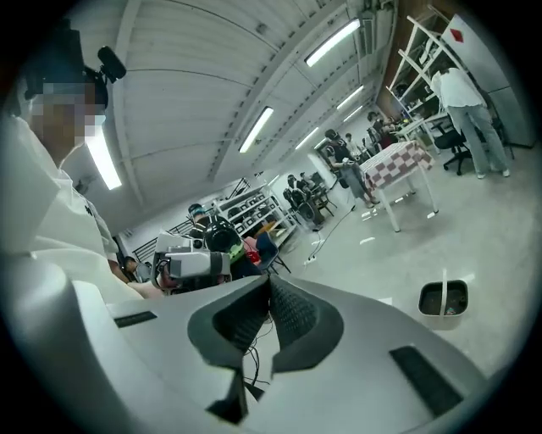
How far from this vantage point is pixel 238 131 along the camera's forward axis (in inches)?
88.80

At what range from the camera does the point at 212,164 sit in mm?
3040

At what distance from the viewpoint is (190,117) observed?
1514mm

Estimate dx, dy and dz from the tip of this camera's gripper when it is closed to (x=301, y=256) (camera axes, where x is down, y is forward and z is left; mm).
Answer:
(712, 2223, -551)

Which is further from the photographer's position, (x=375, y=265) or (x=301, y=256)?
(x=301, y=256)

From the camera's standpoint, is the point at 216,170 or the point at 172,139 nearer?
the point at 172,139

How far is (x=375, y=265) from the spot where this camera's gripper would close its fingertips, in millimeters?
1437

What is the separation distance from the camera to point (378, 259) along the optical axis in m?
1.05

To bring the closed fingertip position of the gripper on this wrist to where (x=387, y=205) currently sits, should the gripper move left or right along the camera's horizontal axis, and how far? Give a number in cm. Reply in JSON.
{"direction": "right", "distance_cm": 120.8}

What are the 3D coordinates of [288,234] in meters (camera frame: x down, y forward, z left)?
(0.553, 3.806, -0.484)

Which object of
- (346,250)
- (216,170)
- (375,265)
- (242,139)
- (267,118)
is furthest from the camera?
(216,170)

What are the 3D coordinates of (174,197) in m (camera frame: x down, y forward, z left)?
(-0.499, 2.999, 2.703)

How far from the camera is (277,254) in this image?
1.99m

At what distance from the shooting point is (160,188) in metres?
2.35

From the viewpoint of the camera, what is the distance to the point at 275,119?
3.04 metres

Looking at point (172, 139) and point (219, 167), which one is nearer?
point (172, 139)

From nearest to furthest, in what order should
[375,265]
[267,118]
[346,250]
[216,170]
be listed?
[375,265], [346,250], [267,118], [216,170]

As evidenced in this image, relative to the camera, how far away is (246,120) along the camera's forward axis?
2.09 metres

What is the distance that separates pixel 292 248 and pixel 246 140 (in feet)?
8.65

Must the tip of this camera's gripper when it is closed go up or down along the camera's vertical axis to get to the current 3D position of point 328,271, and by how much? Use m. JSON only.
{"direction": "down", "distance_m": 0.650}

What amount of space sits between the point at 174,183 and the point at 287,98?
11.202ft

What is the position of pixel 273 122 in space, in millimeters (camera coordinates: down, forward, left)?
(-2592, 3083, -22)

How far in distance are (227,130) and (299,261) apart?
2970 millimetres

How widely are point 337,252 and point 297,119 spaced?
143.83 inches

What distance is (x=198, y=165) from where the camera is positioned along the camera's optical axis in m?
2.70

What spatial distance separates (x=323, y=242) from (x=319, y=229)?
723 mm

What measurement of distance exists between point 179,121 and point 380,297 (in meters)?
3.17
